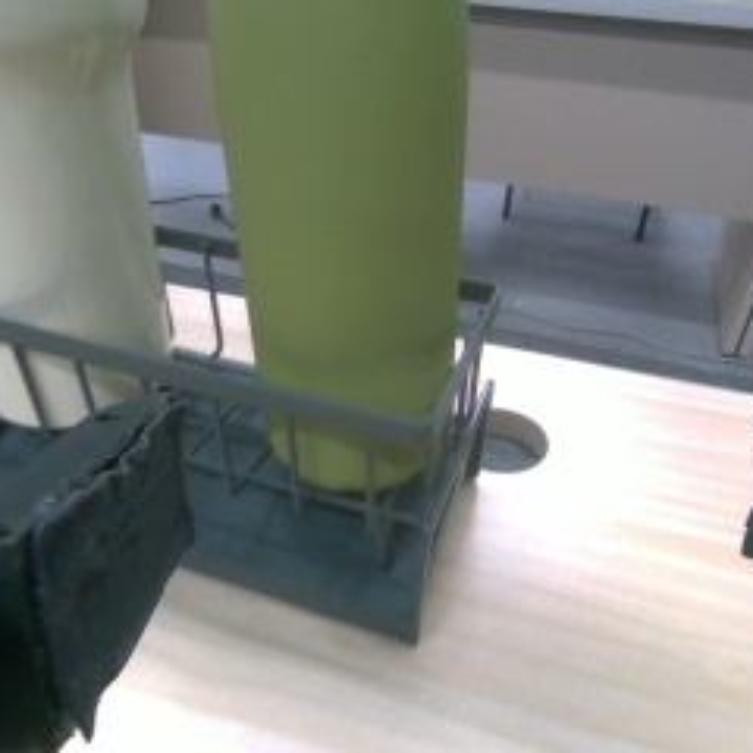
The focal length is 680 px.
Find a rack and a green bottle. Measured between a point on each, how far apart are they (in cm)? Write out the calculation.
Rack: pixel (331, 550), depth ≈ 26.0 cm
Green bottle: pixel (340, 70), depth ≈ 15.7 cm
Offset in the image plane ≈ 13.7 cm
Depth offset = 26.0 - 15.7 = 10.3 cm
Total distance = sqrt(offset in the image plane^2 + depth offset^2) = sqrt(13.7^2 + 10.3^2) = 17.1 cm
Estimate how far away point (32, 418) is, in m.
0.264
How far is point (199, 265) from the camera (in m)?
1.823
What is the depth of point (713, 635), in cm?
25.7
